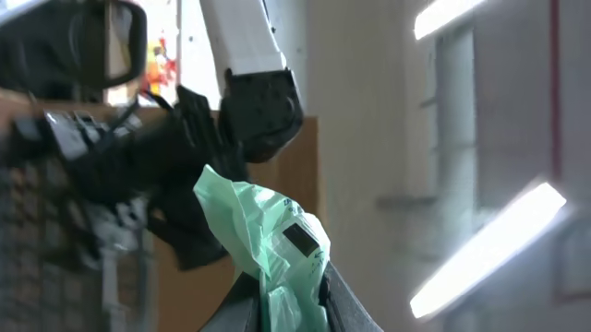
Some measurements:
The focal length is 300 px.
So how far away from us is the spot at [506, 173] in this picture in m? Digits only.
1.71
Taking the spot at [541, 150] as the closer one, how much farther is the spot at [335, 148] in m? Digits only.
0.61
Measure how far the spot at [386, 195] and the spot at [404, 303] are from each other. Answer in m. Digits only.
0.82
